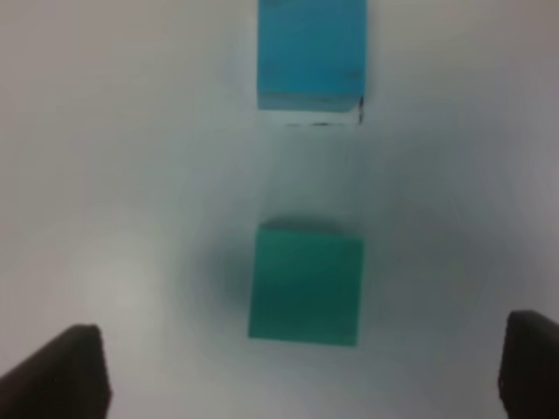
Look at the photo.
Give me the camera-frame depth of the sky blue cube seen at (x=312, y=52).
About 19.6 cm
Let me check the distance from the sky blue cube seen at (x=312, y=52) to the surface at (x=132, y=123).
About 8.5 cm
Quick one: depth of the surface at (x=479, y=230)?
About 23.4 cm
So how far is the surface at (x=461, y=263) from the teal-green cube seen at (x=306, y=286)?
About 7.9 cm
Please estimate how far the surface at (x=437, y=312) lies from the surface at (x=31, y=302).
About 17.3 cm
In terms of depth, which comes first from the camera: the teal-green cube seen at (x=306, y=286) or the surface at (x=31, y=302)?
The teal-green cube seen at (x=306, y=286)
